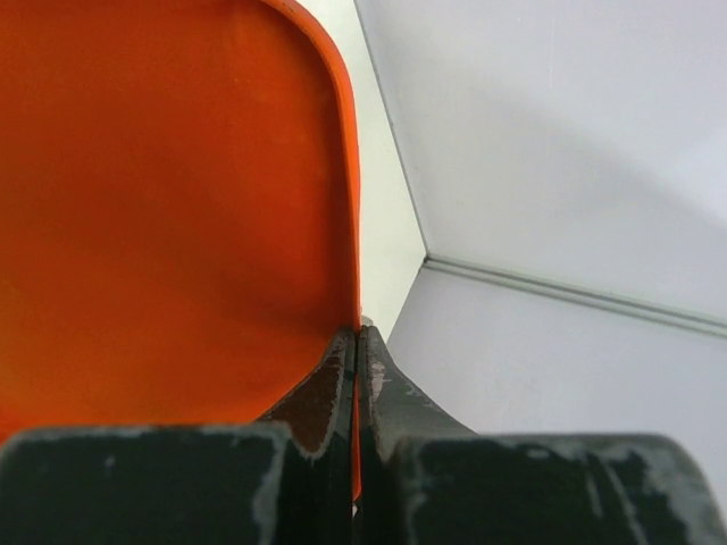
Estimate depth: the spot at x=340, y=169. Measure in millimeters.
The depth is 131 mm.
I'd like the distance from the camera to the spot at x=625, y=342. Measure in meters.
It's roughly 0.940 m from the lens.
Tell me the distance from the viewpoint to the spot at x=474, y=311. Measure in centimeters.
Roughly 105.7 cm.
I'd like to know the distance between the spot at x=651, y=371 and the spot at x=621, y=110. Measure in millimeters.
About 516 mm.
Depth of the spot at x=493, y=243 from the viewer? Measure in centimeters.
Close to 99.3 cm.
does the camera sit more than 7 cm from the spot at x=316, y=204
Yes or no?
yes
